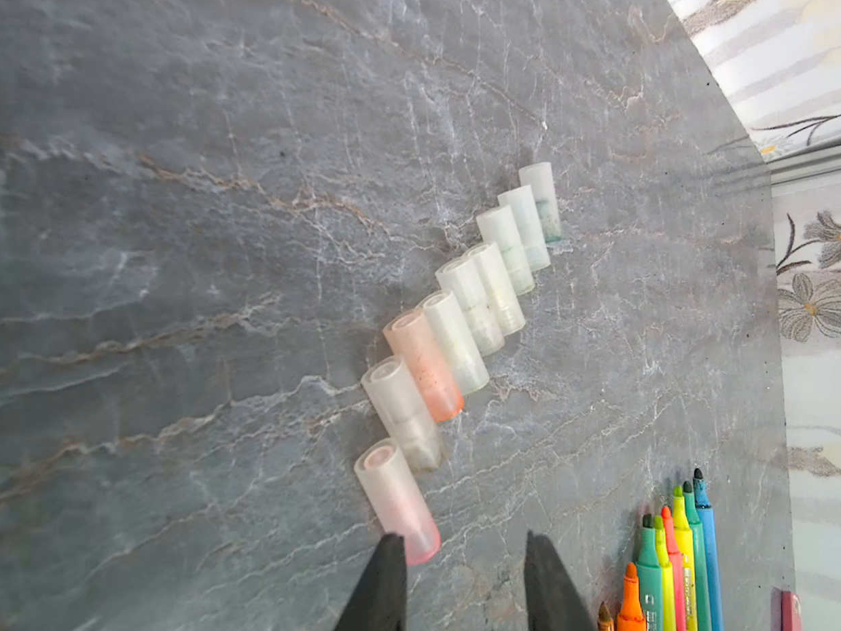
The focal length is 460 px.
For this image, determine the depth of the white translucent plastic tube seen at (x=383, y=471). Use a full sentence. The z-distance from the camera to the white translucent plastic tube seen at (x=383, y=471) is 14cm.
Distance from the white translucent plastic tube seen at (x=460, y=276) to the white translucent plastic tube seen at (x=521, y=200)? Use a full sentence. The straight-line distance between the white translucent plastic tube seen at (x=521, y=200) and the white translucent plastic tube seen at (x=460, y=276) is 5cm.
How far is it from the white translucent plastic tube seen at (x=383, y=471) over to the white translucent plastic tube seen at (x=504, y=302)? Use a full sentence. The distance separating the white translucent plastic tube seen at (x=383, y=471) and the white translucent plastic tube seen at (x=504, y=302) is roughly 8cm.
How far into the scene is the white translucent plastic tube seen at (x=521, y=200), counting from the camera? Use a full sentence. From where the picture was taken, the white translucent plastic tube seen at (x=521, y=200) is about 20cm away.
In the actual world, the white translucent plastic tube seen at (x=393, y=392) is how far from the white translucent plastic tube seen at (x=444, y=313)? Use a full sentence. A straight line from the white translucent plastic tube seen at (x=393, y=392) to the white translucent plastic tube seen at (x=444, y=313) would be 3cm long.
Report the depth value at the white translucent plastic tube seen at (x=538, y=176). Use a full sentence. The camera sees the white translucent plastic tube seen at (x=538, y=176) at a depth of 21cm.
